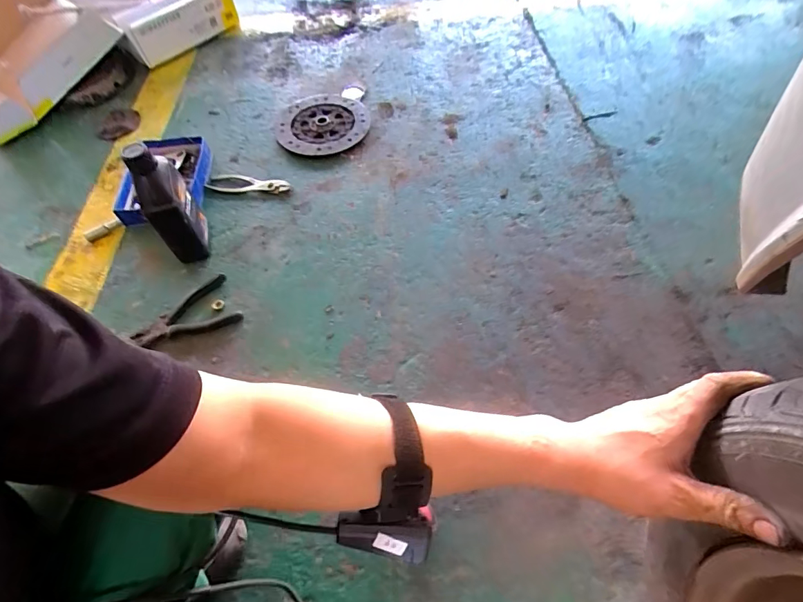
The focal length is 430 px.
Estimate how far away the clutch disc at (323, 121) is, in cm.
101.5
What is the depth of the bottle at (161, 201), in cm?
76.0
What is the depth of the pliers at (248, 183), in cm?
91.9
